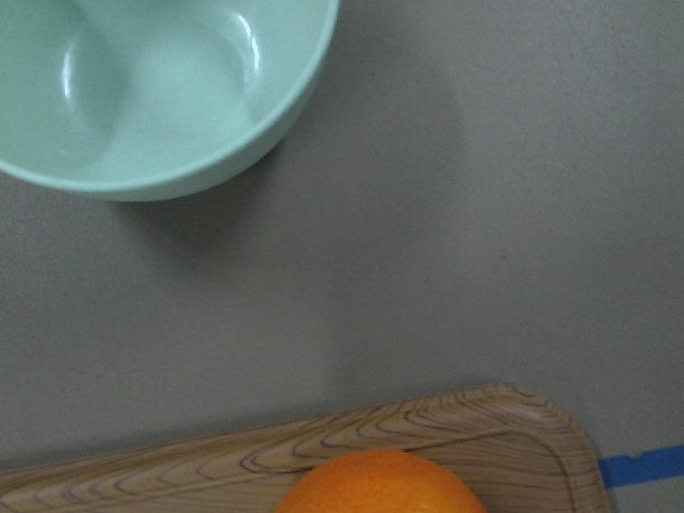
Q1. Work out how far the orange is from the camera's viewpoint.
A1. 132 mm.

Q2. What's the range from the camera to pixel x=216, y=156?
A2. 143 mm.

